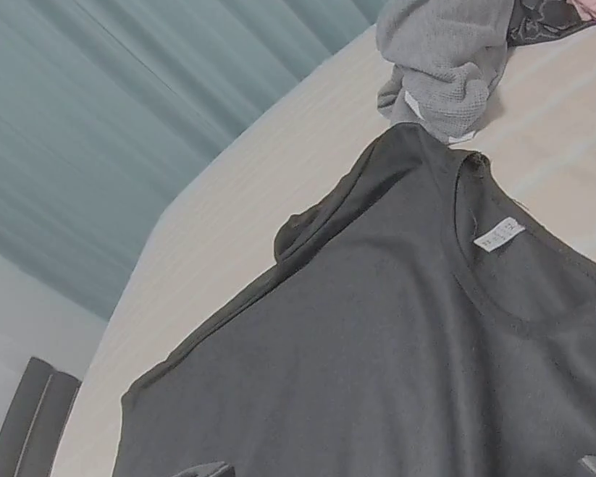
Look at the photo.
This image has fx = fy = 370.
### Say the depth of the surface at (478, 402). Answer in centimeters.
17.0 cm

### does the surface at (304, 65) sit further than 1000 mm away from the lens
Yes

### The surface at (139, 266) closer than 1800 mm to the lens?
Yes

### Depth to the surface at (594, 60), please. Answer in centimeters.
26.8 cm

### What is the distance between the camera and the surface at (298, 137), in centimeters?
75.6 cm

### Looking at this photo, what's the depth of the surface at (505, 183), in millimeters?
261 mm

